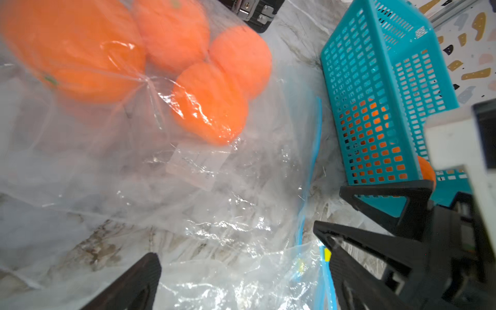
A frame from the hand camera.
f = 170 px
Would turning the camera right swing it toward or away from the teal basket located at (388, 82)? Answer: toward
With x growing to the right, is centre_x minus the teal basket located at (388, 82)'s x less than zero? Answer: yes
